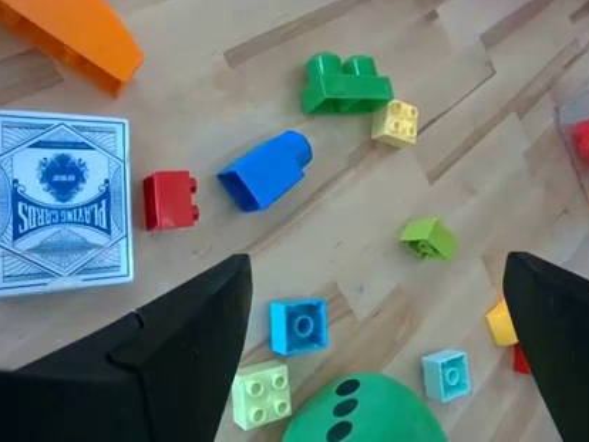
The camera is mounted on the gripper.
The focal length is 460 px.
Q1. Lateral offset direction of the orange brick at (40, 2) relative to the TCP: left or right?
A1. The orange brick at (40, 2)? left.

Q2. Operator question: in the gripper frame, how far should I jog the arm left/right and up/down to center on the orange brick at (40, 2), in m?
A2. Move the gripper 0.161 metres left and 0.066 metres up.

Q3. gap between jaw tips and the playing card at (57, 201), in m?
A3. The gap is 0.199 metres.

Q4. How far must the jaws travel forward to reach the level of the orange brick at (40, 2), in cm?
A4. Around 15.0 centimetres forward.

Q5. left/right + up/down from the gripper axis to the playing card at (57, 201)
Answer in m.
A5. Move 0.155 metres left and 0.029 metres down.

